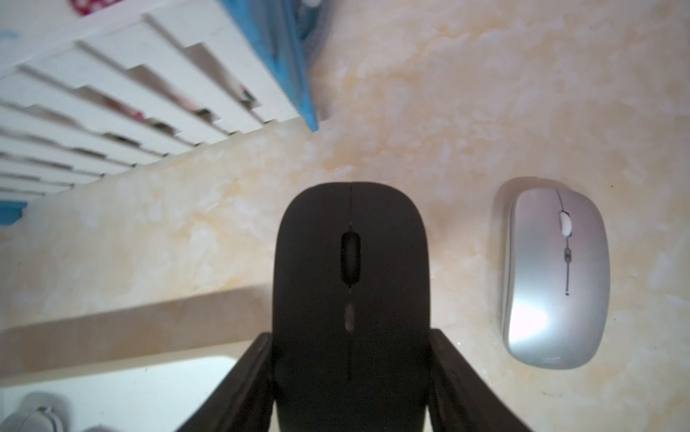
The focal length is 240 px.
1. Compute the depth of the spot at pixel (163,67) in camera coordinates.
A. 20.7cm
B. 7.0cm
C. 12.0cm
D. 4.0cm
C
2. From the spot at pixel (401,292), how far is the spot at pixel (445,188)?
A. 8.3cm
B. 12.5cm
B
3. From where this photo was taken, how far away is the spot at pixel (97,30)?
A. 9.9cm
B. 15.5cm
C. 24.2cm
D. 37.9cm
A
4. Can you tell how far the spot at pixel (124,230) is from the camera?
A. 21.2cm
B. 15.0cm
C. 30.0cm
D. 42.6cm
A
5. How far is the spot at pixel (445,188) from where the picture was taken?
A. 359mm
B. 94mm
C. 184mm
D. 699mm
C
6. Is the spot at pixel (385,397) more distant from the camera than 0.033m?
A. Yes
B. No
A
